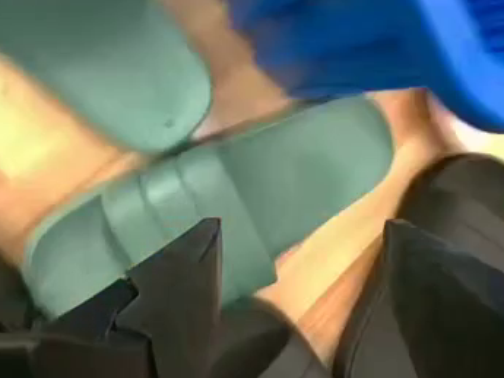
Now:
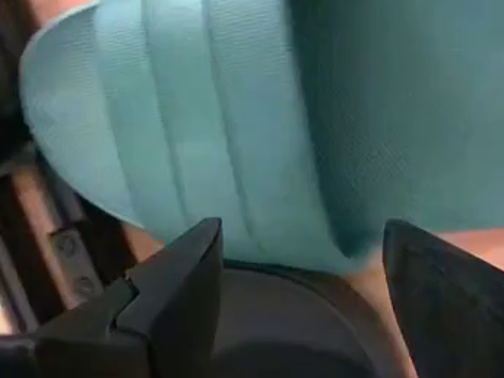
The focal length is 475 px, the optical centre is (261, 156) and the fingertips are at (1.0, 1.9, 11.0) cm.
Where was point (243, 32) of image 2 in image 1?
[212, 190]
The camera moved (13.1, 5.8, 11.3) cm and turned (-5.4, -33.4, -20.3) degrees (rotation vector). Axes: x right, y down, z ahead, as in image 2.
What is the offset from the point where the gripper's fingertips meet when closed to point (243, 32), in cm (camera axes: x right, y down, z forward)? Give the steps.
Same point in image 1: (212, 190)
Lens distortion: small
Without the rotation = (212, 190) rotated by (5.4, 33.4, 20.3) degrees = (500, 179)
Disparity in x = 500 - 243 = 257 px
Pixels from centre = 500 - 261 = 239 px
Depth = (focal length * move right - pixels from centre * move ahead) / disparity = (475 * 13.1 - 239 * 11.3) / 257 = (6222.5 - 2700.7) / 257 = 3521.8 / 257 = 13.7 cm
Right of the camera = (x - centre x) * depth / focal length = (243 - 261) * 13.7 / 475 = -0.5 cm
Down from the camera = (y - centre y) * depth / focal length = (32 - 156) * 13.7 / 475 = -3.6 cm
Offset = (right, down, depth) - fingertips = (-0.5, -3.6, 13.7) - (1.0, 1.9, 11.0) = (-1.5, -5.5, 2.7) cm
Between the fingers? no
